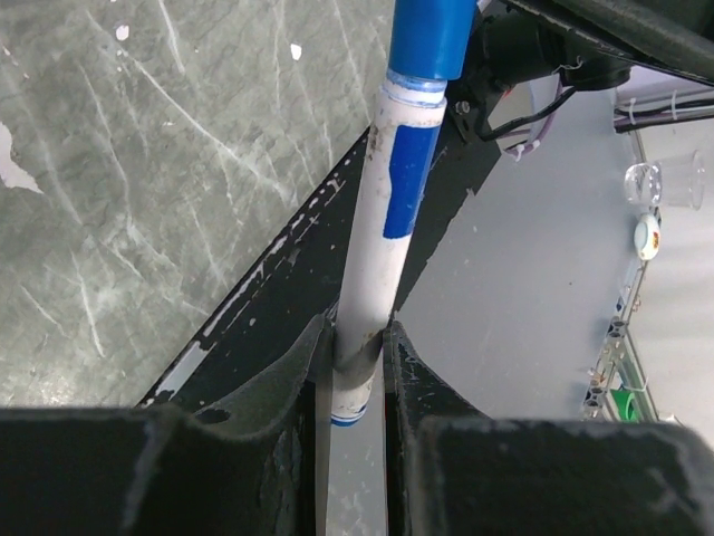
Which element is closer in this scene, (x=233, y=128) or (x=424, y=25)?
(x=424, y=25)

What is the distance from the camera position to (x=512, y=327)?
1.662 ft

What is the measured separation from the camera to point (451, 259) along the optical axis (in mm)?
427

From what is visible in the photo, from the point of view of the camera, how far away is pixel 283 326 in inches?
12.30

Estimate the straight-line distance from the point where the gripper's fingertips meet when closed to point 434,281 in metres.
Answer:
0.270

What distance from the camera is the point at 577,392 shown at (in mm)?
633

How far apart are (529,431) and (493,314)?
46.5 centimetres

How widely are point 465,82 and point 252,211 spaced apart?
239 mm

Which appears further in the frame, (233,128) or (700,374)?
(700,374)

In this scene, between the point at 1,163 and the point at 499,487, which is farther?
the point at 1,163

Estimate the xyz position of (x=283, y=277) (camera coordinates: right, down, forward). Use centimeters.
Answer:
(-4.6, 0.6, 31.2)

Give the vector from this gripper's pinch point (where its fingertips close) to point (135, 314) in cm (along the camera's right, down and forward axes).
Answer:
(-11.5, 0.5, 10.3)

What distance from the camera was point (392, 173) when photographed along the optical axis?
101 millimetres

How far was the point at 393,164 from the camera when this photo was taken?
0.328 ft

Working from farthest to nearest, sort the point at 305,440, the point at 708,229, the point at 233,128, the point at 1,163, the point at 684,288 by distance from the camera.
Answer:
the point at 684,288
the point at 708,229
the point at 233,128
the point at 1,163
the point at 305,440

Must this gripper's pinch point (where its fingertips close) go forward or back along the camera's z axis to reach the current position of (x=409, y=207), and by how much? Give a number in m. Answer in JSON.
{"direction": "back", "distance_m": 0.043}

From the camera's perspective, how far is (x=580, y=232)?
2.041ft

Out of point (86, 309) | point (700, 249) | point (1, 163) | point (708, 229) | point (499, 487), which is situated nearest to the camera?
point (499, 487)

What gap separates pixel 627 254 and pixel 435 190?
1.663 feet

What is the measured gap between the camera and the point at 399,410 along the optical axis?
0.257 feet

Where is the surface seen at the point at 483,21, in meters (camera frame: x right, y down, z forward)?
(0.116, -0.225, 0.433)

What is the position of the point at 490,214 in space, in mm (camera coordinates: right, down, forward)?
(132, -52, 469)

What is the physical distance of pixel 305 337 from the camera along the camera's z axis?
0.405 feet

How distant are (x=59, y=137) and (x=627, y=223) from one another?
771mm

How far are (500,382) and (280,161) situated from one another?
0.328 metres

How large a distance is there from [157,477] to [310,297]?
29.1 cm

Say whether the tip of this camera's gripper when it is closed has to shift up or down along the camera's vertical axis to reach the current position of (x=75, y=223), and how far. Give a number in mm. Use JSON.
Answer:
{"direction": "up", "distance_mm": 39}
